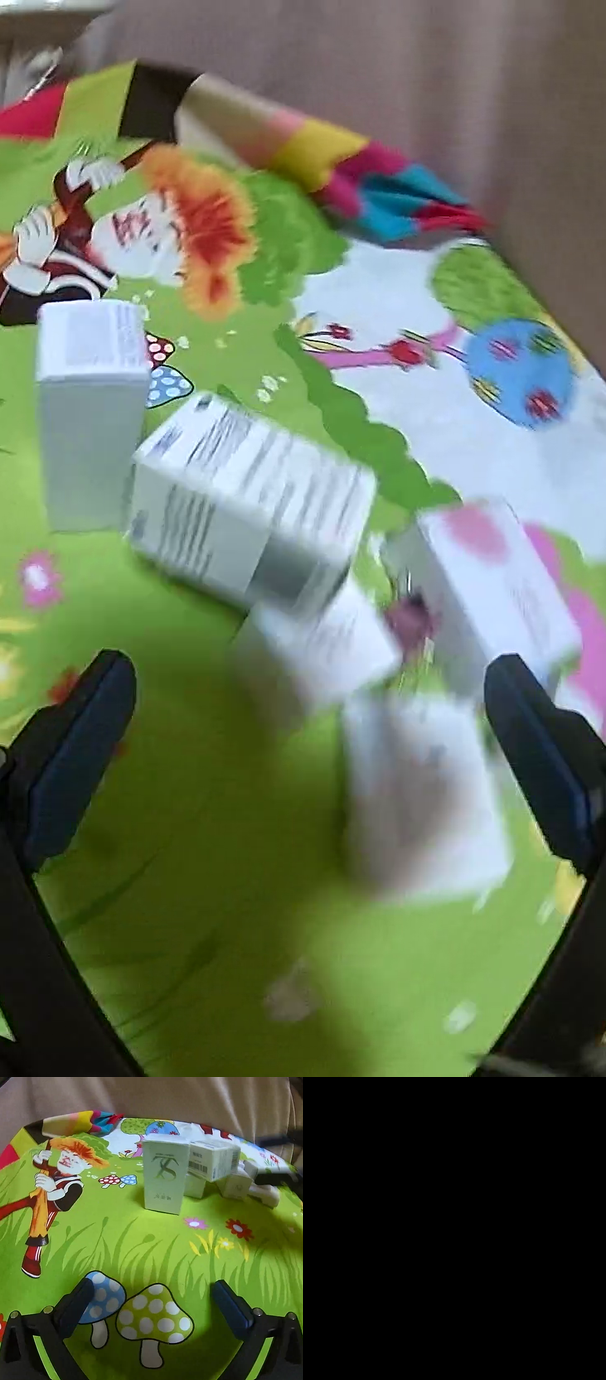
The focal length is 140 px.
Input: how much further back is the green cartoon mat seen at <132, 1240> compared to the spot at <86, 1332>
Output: 2.4 inches.
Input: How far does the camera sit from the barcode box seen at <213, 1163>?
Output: I'd say 5.1 inches.
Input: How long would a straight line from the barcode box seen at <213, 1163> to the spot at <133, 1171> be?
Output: Straight line: 6.0 inches.
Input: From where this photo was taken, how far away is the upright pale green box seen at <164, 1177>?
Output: 5.3 inches from the camera.
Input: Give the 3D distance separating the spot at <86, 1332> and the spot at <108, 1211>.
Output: I'd say 5.3 inches.
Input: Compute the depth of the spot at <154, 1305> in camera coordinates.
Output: 4.0 inches from the camera.
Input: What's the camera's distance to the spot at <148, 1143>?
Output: Somewhere near 4.4 inches.
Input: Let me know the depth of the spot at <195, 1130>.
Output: Depth: 13.8 inches.
